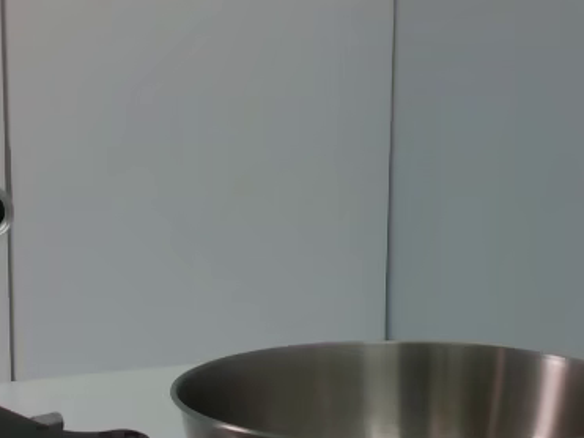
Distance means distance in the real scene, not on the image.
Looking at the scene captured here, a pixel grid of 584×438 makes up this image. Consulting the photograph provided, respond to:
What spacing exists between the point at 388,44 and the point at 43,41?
1.177 feet

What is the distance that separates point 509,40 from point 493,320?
263mm

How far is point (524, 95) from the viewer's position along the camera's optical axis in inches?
33.89

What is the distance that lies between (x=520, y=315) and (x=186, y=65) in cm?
39.0

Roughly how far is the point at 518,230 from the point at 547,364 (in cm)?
39.7

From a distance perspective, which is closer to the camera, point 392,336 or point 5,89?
point 5,89

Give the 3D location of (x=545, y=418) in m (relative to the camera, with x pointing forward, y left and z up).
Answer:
(0.479, -0.129, -0.102)

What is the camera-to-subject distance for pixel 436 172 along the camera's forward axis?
0.976 metres

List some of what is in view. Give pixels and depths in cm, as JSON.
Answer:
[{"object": "table stand pale wall panels", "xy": [203, 115], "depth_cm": 92.3}]

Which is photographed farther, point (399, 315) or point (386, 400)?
point (399, 315)

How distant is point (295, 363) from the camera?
525 millimetres

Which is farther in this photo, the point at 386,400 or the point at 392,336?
the point at 392,336

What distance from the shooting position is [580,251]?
0.811 metres

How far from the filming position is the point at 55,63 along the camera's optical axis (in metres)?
0.854

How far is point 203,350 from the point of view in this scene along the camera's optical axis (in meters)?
0.945

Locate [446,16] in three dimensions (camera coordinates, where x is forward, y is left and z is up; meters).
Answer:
(0.950, -0.152, 0.199)

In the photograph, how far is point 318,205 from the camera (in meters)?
0.996

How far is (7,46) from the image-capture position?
2.738 feet
